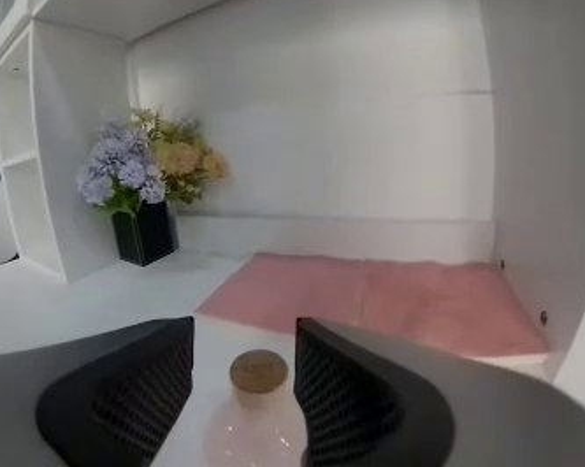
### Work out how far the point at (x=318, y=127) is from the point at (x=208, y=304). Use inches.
12.6 inches

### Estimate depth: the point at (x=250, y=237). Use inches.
19.6 inches

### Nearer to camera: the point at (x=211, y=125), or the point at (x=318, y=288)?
the point at (x=318, y=288)

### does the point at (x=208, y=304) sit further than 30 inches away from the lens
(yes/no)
no

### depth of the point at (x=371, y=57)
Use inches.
13.8 inches

